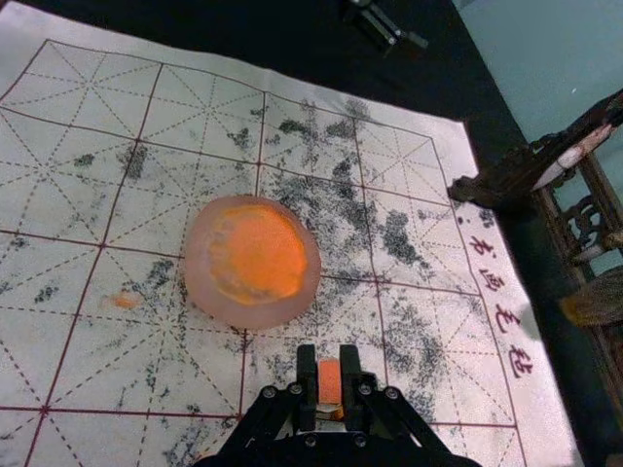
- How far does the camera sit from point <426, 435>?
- 4.5 inches
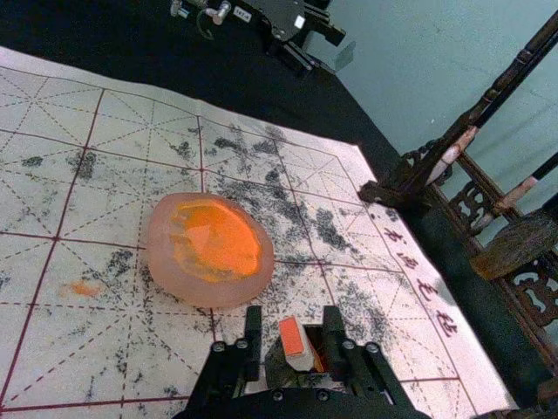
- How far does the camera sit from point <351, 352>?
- 5.2 inches
